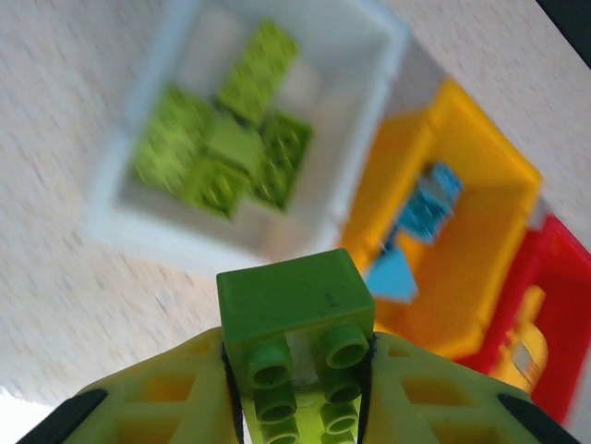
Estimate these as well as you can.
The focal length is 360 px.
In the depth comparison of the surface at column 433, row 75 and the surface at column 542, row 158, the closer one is the surface at column 433, row 75.
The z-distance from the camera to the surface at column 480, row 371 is 25.5 centimetres.
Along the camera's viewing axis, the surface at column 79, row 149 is 21.0 centimetres out.
